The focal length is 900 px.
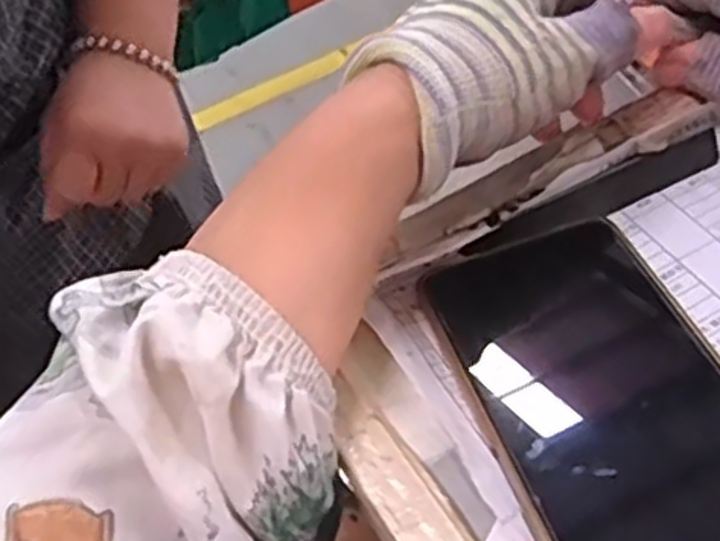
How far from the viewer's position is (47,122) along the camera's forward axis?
1.790ft

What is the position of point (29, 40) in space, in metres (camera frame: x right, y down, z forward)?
(-0.181, -0.126, 0.531)

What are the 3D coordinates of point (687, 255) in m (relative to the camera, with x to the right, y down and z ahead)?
(0.118, -0.005, 0.315)

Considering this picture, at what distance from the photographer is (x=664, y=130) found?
1.159 ft

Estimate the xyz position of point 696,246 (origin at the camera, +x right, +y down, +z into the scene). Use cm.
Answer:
(12.2, -0.9, 31.7)

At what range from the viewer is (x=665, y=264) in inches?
12.39

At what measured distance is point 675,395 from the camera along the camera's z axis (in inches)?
10.66

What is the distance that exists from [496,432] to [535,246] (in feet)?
0.266

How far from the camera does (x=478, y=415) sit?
0.274 metres

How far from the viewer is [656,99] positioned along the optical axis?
1.176 ft

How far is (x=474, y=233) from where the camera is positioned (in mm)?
325

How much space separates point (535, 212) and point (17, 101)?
13.11 inches

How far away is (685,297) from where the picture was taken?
30.2cm

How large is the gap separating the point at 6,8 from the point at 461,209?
320 mm

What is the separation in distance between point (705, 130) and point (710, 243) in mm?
64

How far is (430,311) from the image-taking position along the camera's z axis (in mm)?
296
